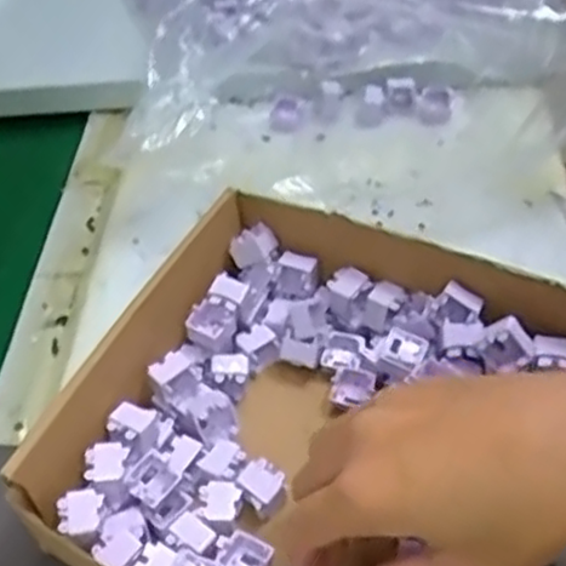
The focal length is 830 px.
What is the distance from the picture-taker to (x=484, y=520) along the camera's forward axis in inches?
10.96

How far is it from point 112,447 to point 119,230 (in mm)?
177

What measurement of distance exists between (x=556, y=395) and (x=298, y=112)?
35.8cm

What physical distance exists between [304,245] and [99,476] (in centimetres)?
16.4

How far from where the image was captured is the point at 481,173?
52.3 centimetres

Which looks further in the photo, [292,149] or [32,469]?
[292,149]

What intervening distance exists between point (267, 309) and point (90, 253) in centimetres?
14.1

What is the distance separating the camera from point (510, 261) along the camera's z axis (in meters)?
0.509

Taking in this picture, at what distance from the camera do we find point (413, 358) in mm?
405

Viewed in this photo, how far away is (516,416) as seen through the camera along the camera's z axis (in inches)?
10.93

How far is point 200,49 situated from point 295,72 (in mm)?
77

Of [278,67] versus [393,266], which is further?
[278,67]

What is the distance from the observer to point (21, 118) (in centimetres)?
63.6

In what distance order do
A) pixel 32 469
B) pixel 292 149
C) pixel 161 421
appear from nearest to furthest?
pixel 32 469
pixel 161 421
pixel 292 149

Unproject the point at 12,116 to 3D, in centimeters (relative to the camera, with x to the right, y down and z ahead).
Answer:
(-21.1, -13.0, 63.4)

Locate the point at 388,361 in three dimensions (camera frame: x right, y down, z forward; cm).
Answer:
(5.2, 3.9, 40.9)

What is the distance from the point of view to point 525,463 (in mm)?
271

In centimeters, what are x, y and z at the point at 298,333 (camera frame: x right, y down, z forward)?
(0.8, 2.7, 43.7)

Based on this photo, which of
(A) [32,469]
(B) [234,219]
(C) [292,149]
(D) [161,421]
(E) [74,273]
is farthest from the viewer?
(C) [292,149]

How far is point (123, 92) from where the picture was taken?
0.605 meters

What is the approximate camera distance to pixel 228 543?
1.194 ft

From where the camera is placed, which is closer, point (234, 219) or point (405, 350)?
point (405, 350)

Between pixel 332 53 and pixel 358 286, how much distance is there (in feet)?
0.667
